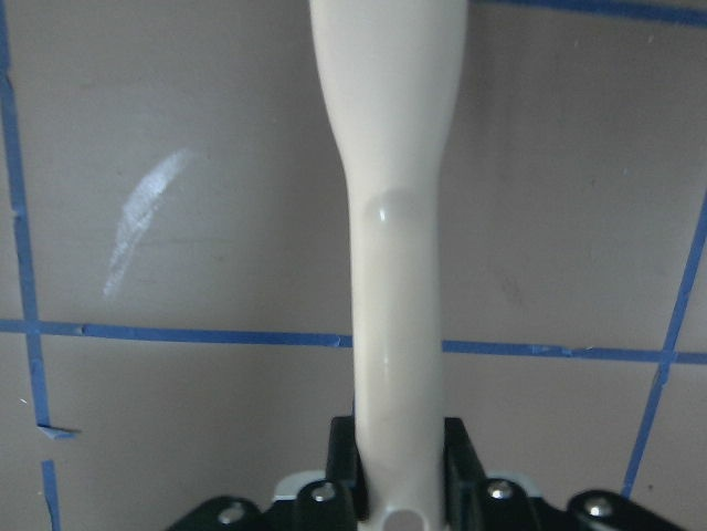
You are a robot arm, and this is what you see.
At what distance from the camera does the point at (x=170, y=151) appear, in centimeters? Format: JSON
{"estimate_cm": 34.6}
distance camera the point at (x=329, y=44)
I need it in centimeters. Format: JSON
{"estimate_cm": 13.3}
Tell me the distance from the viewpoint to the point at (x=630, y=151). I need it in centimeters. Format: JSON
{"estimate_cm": 35.7}
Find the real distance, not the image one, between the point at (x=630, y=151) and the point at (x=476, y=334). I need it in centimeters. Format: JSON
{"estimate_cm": 16.9}
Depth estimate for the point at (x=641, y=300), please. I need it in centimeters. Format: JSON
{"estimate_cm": 39.3}
